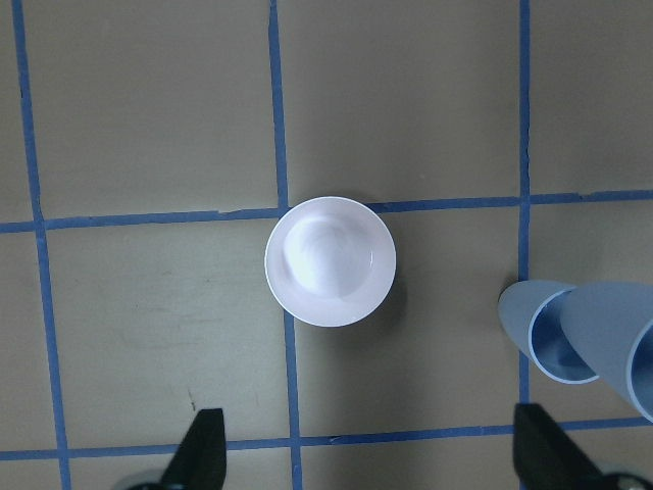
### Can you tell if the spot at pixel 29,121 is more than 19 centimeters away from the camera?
Yes

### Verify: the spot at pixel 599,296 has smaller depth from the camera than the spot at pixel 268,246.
Yes

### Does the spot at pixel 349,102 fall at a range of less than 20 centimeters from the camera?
No

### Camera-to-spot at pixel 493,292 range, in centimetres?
I'd say 48.1 centimeters.

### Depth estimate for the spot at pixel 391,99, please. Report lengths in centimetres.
46.0 centimeters, roughly.

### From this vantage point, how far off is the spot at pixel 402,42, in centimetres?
The camera is 45.5 centimeters from the spot at pixel 402,42.

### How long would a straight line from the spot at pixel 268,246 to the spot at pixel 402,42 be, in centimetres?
It comes to 23.4 centimeters.

